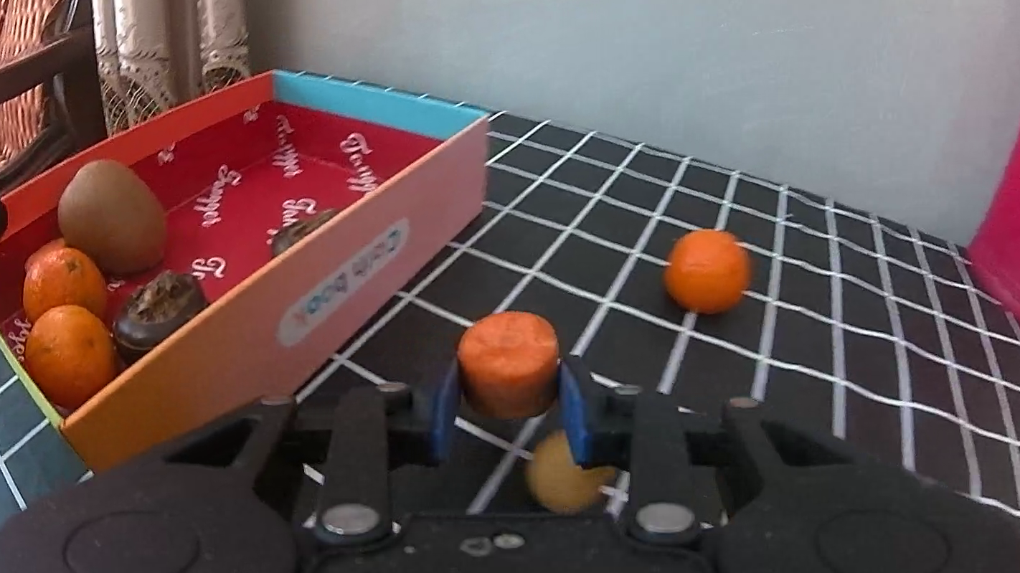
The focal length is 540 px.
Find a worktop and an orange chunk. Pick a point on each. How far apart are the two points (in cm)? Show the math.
Worktop: at (846, 326), depth ≈ 23.3 cm
Orange chunk: at (509, 362), depth ≈ 12.8 cm
Difference in the image plane ≈ 17.3 cm
Depth difference = 23.3 − 12.8 = 10.5 cm
Straight-line distance = √(difference in the image plane² + depth difference²) = √(17.3² + 10.5²) = 20.2 cm
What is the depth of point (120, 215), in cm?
19.7
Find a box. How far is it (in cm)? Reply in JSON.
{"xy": [380, 283], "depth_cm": 21.7}
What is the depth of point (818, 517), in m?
0.051
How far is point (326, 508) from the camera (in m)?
0.057
